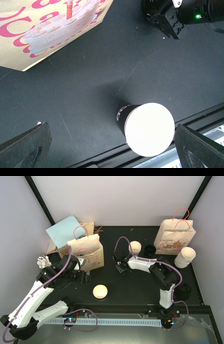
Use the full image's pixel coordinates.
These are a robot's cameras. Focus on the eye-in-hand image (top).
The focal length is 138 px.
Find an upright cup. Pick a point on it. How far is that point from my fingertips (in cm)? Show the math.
Where the fingertips would meet: at (113, 132), depth ~ 9.6 cm
Upright cup: at (149, 129), depth ~ 22.3 cm
Ahead = object depth - fingertip depth = 22.3 - 9.6 = 12.7 cm
Right of the fingertips ~ 6.1 cm
Down from the fingertips ~ 3.9 cm
Straight-line distance = sqrt(ahead**2 + right**2 + down**2) = sqrt(12.7**2 + 6.1**2 + 3.9**2) = 14.6 cm
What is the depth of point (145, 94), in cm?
34.4
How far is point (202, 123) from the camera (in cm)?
37.8
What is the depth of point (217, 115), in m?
0.39
